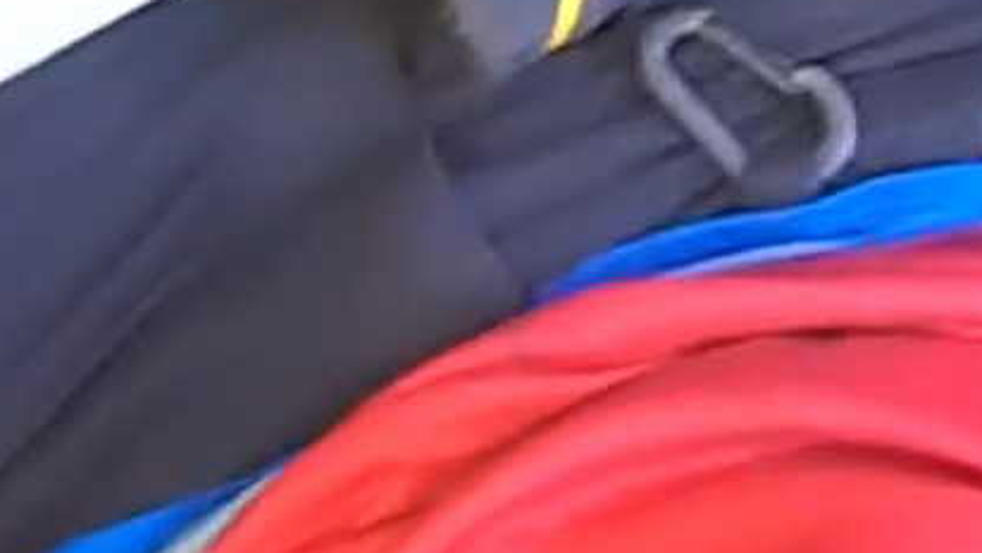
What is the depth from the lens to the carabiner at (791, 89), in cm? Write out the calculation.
Opposite edges: (670, 8), (832, 187)
True size across the view: about 5.0 cm
Size in pixels = sqrt((832 - 670)^2 + (187 - 8)^2) = 241 px
Focal length: about 1790 px
Depth = focal length * true size / size in pixels = 1790 * 5.0 / 241 = 37.1 cm
